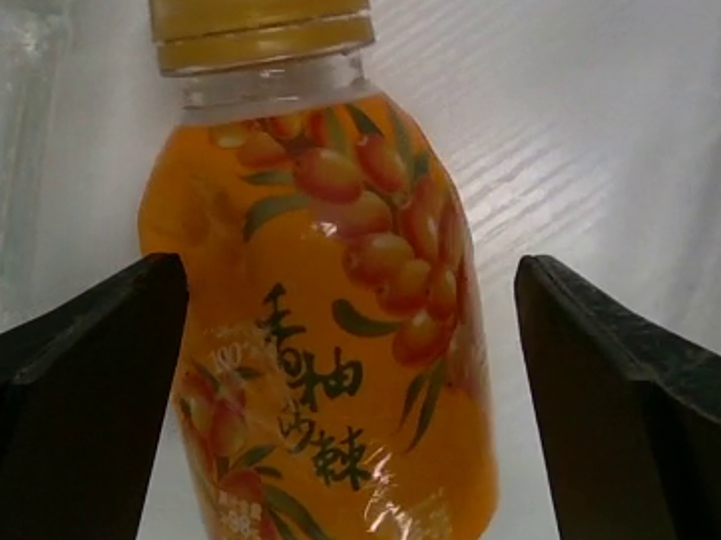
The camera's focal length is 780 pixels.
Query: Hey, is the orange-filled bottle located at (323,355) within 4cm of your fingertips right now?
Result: yes
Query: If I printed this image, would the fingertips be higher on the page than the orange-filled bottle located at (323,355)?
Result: yes
